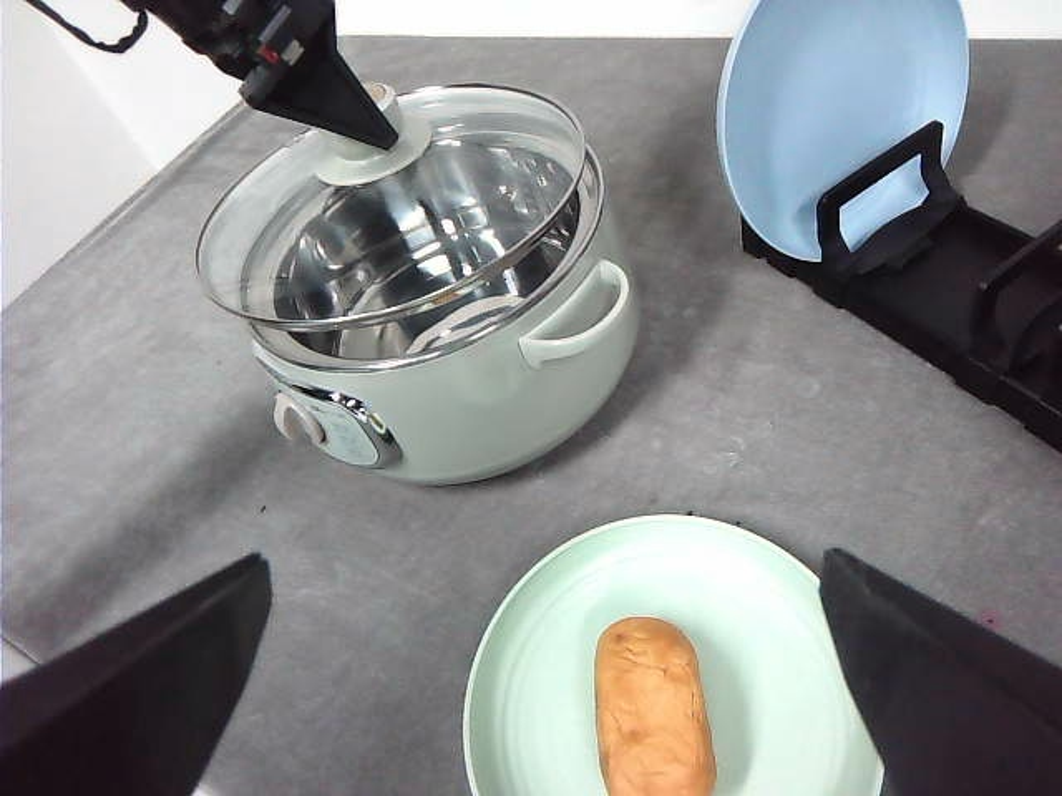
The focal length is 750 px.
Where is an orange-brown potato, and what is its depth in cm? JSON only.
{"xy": [654, 733], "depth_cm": 33.0}
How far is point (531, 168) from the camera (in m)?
0.473
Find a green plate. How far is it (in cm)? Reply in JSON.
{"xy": [790, 737], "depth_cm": 35.7}
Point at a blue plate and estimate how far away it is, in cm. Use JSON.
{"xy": [832, 82], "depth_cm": 49.6}
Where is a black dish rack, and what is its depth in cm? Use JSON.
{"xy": [941, 274], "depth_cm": 50.0}
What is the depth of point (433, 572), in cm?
46.5
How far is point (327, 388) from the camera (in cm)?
41.6
